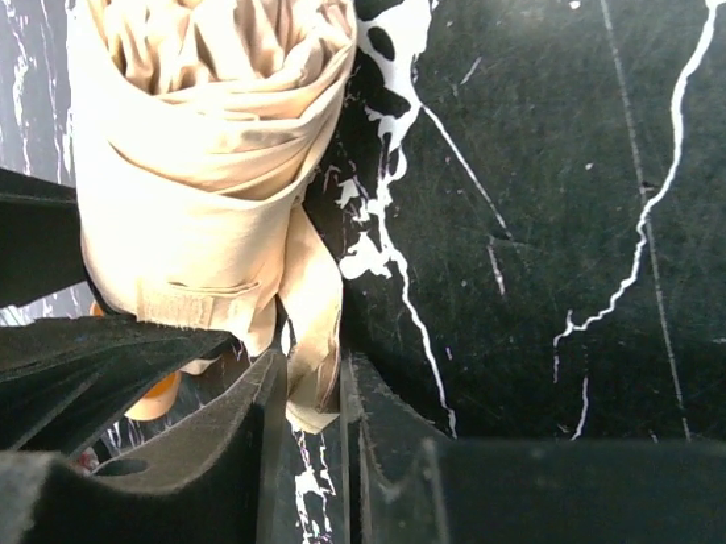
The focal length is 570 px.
Input: I want to know how far pixel (79,523) is from the camera.
Output: The camera is 38 mm from pixel (79,523).
Input: what's the gap in depth from pixel (641,15) to pixel (210,393)
Output: Just about 142 mm.
Input: camera to pixel (322,146) distance pls
Output: 122 mm or so.
Input: How far is pixel (687,383) from me, looking through this camera?
Output: It's roughly 90 mm from the lens.
Input: Pixel (144,468) is how far from the camera?
Output: 71 mm.
Input: Would you say pixel (229,435) lies more than 200 mm from where the camera is? Return a boolean.
Output: False
Input: What distance separates pixel (322,146) from pixel (79,523)?
Output: 96 mm
Input: Straight-line distance, pixel (144,468) to pixel (210,393)?
Output: They're about 162 mm apart.
